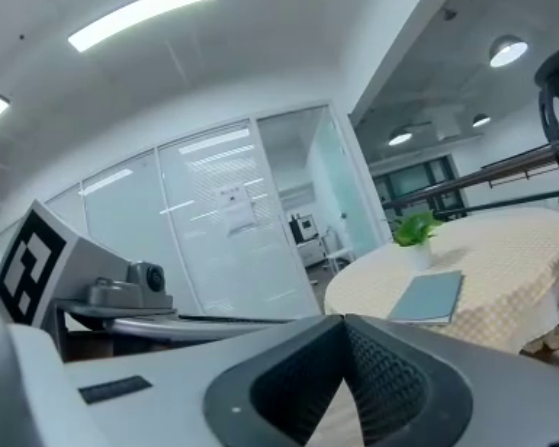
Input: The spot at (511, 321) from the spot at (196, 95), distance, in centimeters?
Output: About 300.0 centimeters.
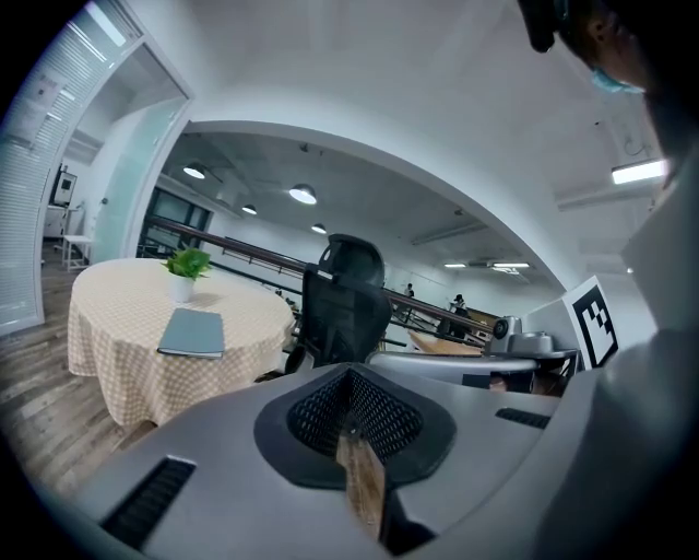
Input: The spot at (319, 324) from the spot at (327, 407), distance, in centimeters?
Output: About 69.1 centimeters.
